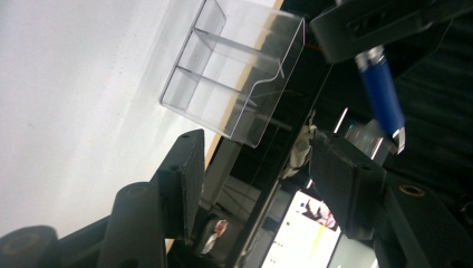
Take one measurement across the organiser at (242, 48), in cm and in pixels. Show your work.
Actual span ~ 11.7 cm
Opposite edges: (184, 42), (284, 86)
Span in pixels = sqrt((284 - 184)**2 + (86 - 42)**2) = 109 px
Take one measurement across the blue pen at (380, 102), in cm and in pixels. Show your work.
Actual span ~ 1.3 cm
Opposite edges: (372, 105), (396, 97)
Span in pixels = sqrt((396 - 372)**2 + (105 - 97)**2) = 25 px
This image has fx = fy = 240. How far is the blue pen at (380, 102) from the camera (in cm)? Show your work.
Distance = focal length * actual span / span in pixels = 240 * 1.3 / 25 = 12.5 cm
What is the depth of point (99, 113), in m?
0.188
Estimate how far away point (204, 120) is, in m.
0.229
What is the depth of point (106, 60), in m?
0.173
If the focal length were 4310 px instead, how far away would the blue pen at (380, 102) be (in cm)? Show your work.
Distance = focal length * actual span / span in pixels = 4310 * 1.3 / 25 = 224.1 cm
